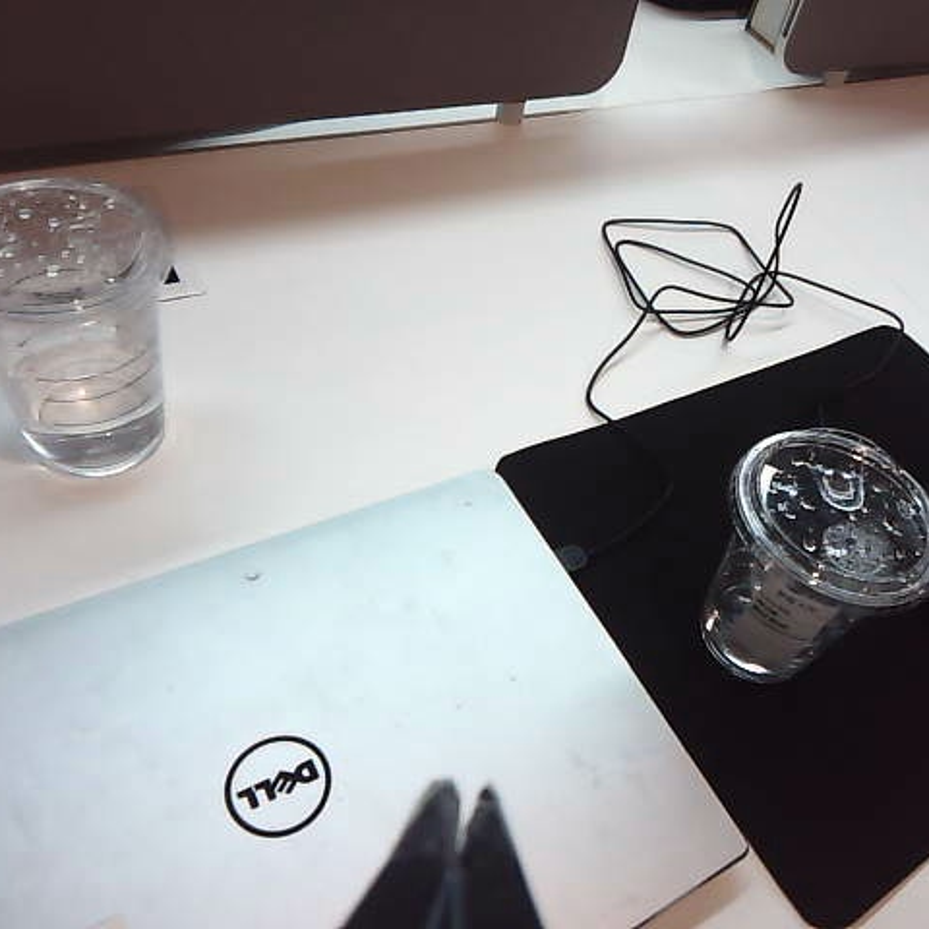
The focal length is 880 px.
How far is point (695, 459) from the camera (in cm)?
54.0
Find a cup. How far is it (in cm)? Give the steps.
Pixel: (51, 266)
Edges: (7, 184), (157, 444)
Span in the image = sqrt((157 - 7)^2 + (444 - 184)^2) = 300 px
Real span ≈ 13.8 cm
Distance = focal length * real span / span in the image = 880 * 13.8 / 300 = 40.5 cm
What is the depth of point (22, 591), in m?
0.41
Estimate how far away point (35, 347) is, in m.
0.38
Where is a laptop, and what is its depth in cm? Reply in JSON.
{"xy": [206, 744], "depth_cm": 35.7}
